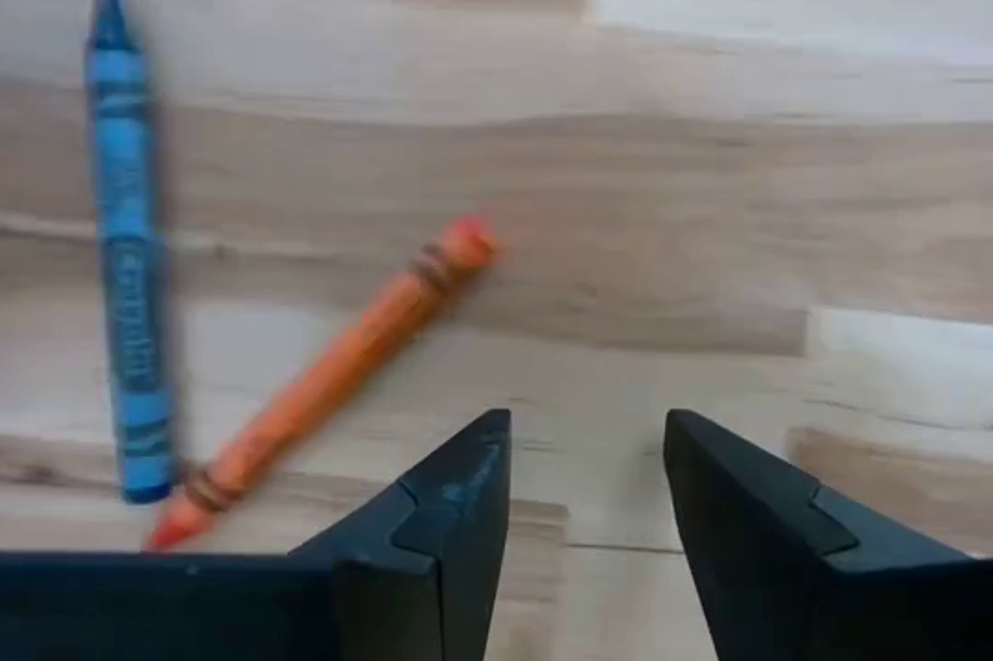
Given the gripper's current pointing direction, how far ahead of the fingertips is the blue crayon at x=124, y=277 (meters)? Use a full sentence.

Along where the gripper points, the separation between its tips and the blue crayon at x=124, y=277 is 0.010 m.

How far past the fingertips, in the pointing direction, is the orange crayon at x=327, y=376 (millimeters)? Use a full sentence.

Along the tool axis, the orange crayon at x=327, y=376 sits beyond the tool tip by 7 mm.

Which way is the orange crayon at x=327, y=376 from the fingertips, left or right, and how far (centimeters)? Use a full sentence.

The TCP must translate sideways to align with the orange crayon at x=327, y=376, by 5.1 cm left.

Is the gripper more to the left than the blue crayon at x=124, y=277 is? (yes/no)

no

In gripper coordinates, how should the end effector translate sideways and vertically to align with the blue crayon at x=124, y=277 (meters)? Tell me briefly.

It's 0.088 m left and 0.028 m up.

